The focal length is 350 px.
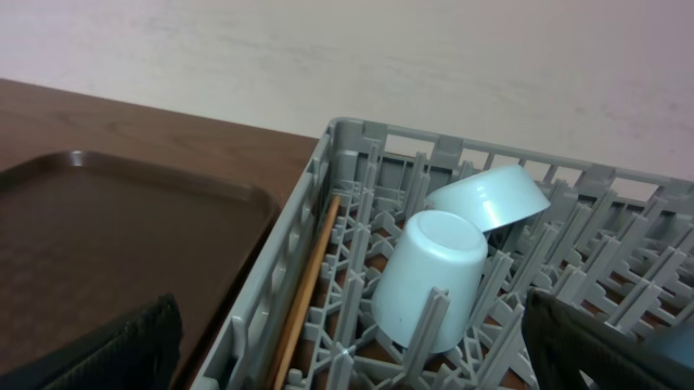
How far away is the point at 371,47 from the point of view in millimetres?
536

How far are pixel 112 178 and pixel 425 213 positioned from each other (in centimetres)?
38.3

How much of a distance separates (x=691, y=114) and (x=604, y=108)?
0.118 meters

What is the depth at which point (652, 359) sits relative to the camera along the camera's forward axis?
0.060 meters

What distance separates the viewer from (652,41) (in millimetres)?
481

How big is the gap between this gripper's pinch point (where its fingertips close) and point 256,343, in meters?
0.122

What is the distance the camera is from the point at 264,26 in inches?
21.48

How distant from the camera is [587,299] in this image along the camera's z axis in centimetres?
35.0

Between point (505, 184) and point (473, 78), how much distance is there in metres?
0.293

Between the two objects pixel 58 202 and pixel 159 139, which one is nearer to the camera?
pixel 58 202

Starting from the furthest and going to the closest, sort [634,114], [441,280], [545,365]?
[634,114] → [441,280] → [545,365]

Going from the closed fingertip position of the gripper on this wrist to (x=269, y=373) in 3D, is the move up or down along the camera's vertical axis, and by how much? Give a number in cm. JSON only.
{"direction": "down", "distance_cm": 8.1}

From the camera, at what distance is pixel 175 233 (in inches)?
14.06

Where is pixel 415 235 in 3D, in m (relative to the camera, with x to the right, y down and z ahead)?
(0.048, 0.028, 0.234)

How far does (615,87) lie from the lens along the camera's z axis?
20.15 inches

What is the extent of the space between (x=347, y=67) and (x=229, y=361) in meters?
0.481

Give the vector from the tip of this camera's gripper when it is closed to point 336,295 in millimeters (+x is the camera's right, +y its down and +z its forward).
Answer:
(-6, 52, 205)

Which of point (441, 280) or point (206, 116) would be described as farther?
point (206, 116)

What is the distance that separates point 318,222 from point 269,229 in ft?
0.187

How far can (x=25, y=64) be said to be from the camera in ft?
2.092

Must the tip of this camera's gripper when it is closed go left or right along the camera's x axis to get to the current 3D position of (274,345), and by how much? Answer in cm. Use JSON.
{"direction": "left", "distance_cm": 4.6}

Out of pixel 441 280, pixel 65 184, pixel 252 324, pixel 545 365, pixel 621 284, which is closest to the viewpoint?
pixel 545 365

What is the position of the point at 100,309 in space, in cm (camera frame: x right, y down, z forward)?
(-18.9, 9.0, 27.1)

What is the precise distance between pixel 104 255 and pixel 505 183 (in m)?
0.365

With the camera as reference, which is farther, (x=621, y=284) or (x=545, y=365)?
(x=621, y=284)

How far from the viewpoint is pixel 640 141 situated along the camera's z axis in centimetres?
54.1

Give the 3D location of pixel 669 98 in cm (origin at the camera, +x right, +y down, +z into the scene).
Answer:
(47.5, -13.9, 50.9)
